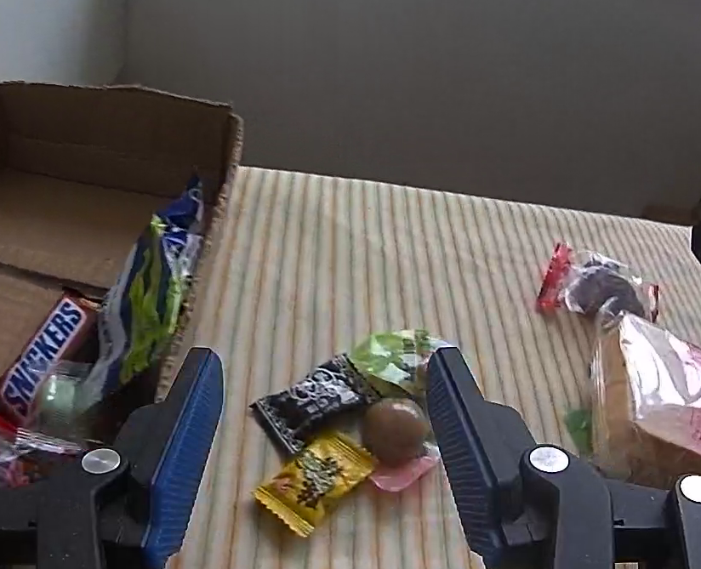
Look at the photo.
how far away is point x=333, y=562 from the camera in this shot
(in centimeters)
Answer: 17.5
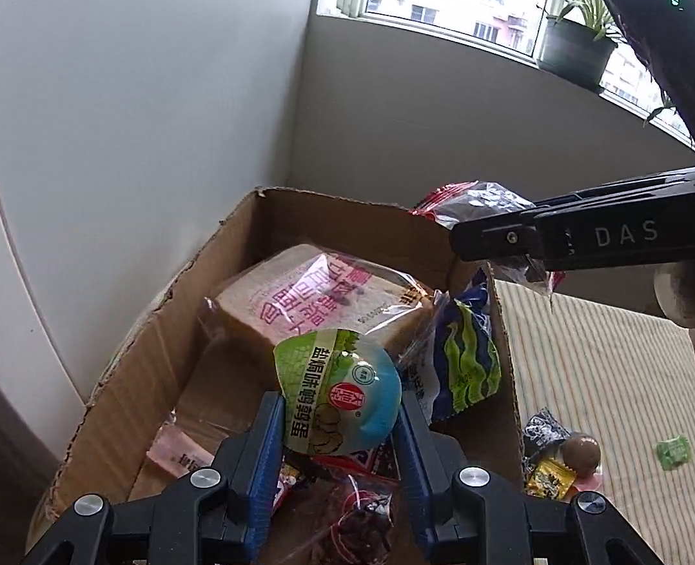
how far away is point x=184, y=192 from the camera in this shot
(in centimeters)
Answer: 27.7
